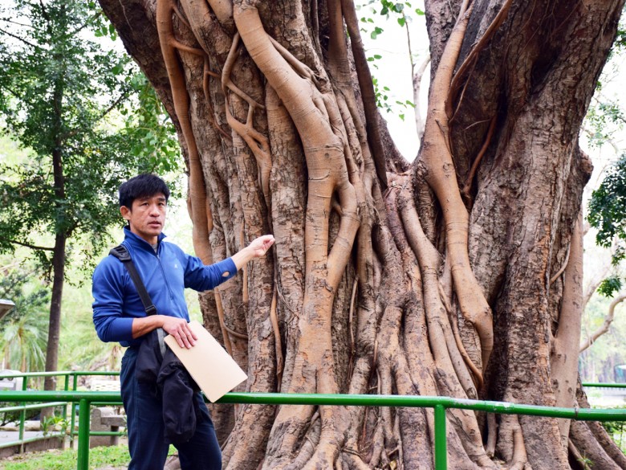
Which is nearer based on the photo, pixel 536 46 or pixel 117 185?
pixel 536 46

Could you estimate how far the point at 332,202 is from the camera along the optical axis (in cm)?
473

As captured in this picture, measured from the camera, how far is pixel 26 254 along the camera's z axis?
26.8m

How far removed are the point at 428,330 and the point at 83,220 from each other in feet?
27.9

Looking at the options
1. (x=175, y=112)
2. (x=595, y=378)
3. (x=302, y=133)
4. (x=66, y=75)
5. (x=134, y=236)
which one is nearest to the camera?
(x=134, y=236)

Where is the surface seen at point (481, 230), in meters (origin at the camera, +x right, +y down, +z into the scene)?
(1.36, -0.03, 5.34)

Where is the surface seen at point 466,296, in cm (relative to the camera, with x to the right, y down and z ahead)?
(118, 48, 506)

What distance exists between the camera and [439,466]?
2777 mm

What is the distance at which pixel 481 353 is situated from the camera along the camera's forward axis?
502 centimetres

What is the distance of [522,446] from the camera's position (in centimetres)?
463

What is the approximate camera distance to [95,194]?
11.6 metres

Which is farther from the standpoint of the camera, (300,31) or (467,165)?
(467,165)

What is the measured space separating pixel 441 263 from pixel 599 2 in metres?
2.30

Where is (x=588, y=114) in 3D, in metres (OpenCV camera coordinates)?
(6.47, -2.83, 15.44)

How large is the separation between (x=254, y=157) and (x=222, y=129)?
42cm

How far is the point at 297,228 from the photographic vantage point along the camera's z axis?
462 cm

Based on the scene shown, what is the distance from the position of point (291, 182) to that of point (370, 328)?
3.95ft

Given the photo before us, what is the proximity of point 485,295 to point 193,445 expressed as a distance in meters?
3.02

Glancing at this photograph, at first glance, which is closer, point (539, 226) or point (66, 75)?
point (539, 226)

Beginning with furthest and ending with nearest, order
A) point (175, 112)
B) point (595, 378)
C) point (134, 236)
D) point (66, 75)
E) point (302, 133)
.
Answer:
point (595, 378) > point (66, 75) > point (175, 112) > point (302, 133) > point (134, 236)

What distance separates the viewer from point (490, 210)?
535 cm

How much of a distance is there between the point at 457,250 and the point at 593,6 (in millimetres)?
2089

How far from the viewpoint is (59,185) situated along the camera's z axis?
12.1 meters
